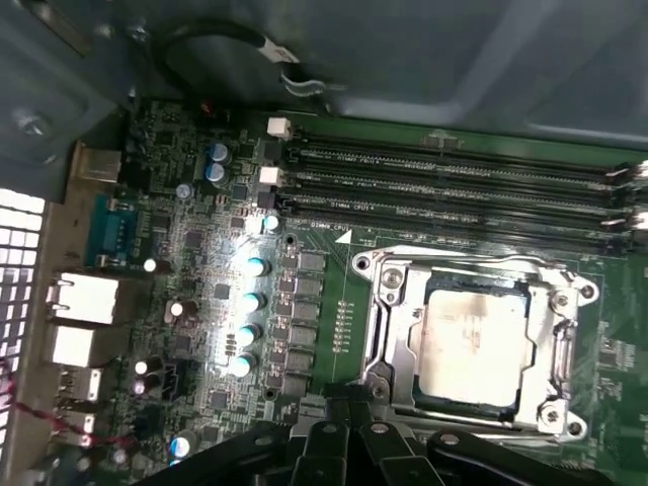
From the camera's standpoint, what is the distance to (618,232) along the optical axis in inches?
6.36

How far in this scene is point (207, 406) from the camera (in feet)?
0.568

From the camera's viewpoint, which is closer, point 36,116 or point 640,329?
point 36,116

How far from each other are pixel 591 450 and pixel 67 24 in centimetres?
23.7

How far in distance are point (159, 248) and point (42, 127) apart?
74mm

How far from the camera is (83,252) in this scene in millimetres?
165

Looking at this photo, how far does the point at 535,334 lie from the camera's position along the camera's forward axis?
0.161 metres

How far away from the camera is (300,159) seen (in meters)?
0.171

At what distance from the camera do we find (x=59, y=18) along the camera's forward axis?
10.3cm

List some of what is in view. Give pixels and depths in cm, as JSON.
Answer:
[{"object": "cpu", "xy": [471, 339], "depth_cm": 16.1}]

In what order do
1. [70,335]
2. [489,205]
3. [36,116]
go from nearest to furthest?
[36,116] < [70,335] < [489,205]

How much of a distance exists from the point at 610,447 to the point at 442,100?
0.158m

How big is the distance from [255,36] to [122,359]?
0.464 feet

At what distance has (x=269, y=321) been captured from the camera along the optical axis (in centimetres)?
17.4

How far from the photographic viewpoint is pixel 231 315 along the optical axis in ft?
0.575

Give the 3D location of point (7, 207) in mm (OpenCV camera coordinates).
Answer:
(-103, -13, 129)

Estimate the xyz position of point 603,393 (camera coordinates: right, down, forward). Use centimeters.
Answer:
(11.7, 6.1, 16.5)

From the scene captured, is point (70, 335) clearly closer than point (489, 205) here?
Yes
